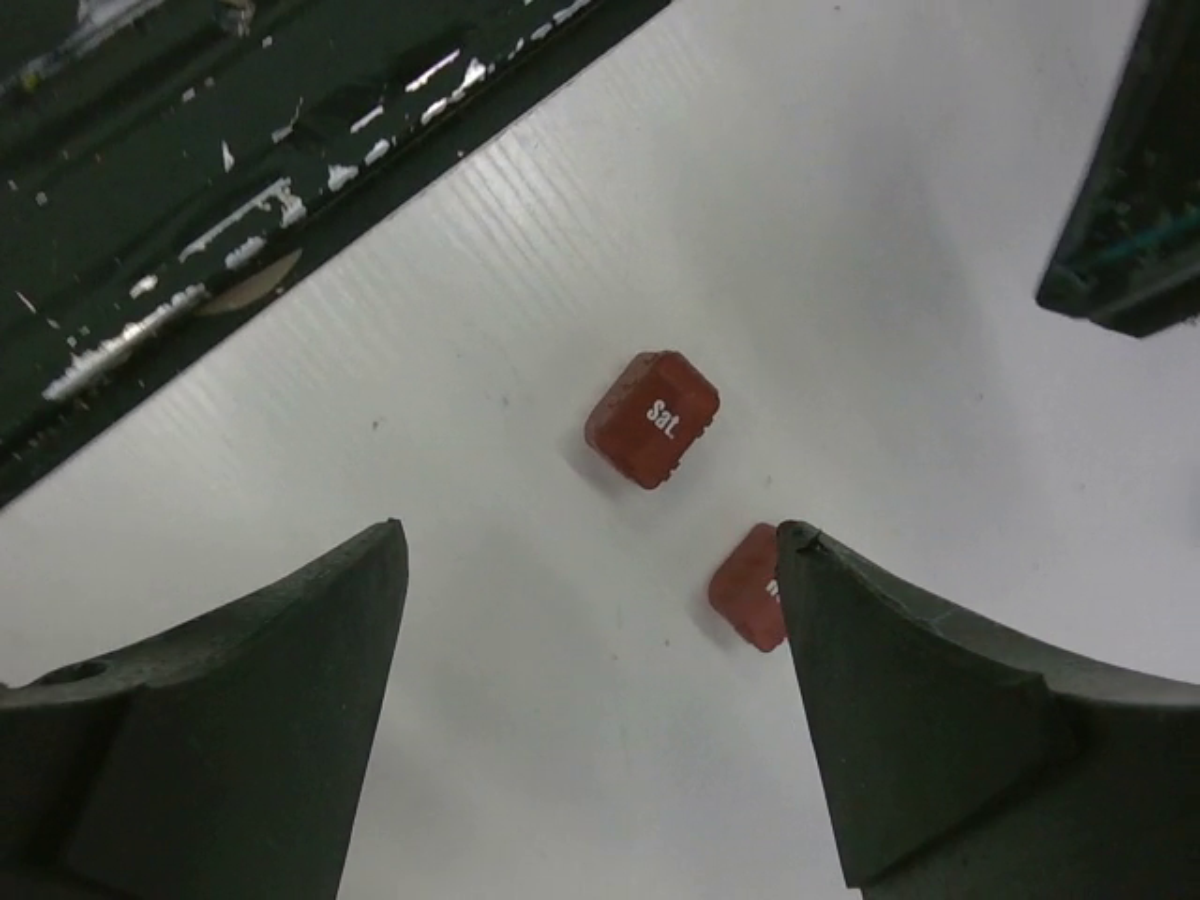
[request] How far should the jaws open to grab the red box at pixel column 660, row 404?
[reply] approx. 3.1 centimetres
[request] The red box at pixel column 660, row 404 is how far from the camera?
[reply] approx. 22.5 centimetres
